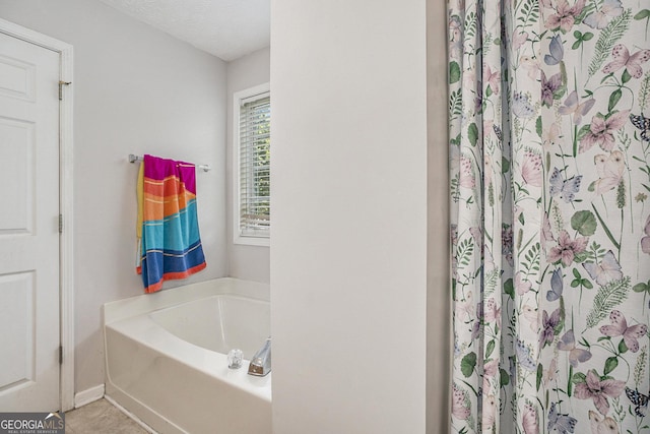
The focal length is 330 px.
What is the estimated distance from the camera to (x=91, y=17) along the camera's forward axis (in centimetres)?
209

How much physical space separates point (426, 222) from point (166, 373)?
163 cm

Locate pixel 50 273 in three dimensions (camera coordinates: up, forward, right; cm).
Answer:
(-34, 194, -163)

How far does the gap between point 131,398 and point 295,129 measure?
6.40 ft

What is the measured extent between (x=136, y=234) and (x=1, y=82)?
1095 mm

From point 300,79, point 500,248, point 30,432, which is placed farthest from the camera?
point 30,432

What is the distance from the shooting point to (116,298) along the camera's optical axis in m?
2.23

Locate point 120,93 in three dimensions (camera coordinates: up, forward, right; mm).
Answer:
(845, 2230, -1395)

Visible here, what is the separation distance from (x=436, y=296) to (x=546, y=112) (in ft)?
1.96

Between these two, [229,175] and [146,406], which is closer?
[146,406]

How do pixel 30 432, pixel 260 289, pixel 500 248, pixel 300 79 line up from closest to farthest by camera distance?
pixel 500 248 < pixel 300 79 < pixel 30 432 < pixel 260 289

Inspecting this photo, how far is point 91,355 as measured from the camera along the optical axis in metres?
2.11

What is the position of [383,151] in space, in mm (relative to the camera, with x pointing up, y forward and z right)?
(179, 900, 161)

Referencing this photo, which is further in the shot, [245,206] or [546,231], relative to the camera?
[245,206]

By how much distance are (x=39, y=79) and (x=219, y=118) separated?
1.25 m

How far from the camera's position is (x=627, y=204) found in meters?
0.82

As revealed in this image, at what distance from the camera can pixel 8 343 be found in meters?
1.80

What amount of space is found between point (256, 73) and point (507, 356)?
2.67 meters

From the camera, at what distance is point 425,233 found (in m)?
0.83

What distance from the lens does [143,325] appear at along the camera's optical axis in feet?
6.98

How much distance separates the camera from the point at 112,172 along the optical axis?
2.20 metres

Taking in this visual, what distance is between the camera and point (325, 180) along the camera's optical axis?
102cm

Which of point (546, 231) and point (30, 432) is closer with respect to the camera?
point (546, 231)
